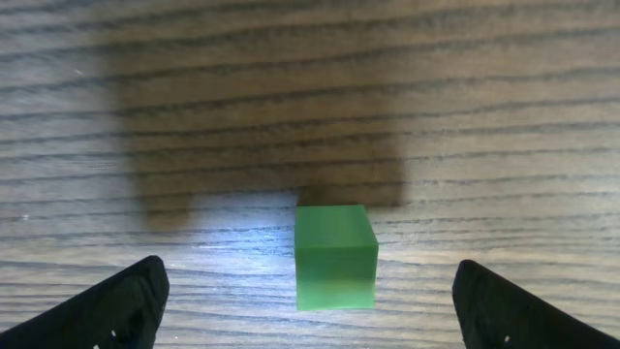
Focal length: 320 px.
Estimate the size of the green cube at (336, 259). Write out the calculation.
Physical span ~ 3.5 cm
Edge pixels: (334, 205), (338, 307)
Span in pixels = sqrt((338 - 334)**2 + (307 - 205)**2) = 102 px
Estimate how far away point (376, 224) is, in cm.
12.9
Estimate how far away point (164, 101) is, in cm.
10.9
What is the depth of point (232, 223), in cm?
12.7
